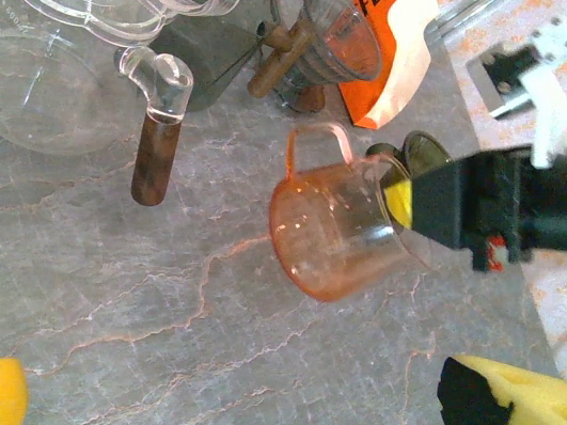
<question>If the gripper pulled the carafe at [50, 84] sideways toward itself, which way would the carafe at [50, 84] slide, left or right, from the camera's view?</question>
<answer>Right</answer>
<question>If the arm slides the carafe at [50, 84] to the left in the image, does that move it toward or away from the dripper at [342, 38]?</question>
<answer>Away from</answer>
<question>Starting at the camera, which would the arm touch after the longer straight move, the carafe at [50, 84] or the dripper at [342, 38]?</question>
<answer>The dripper</answer>
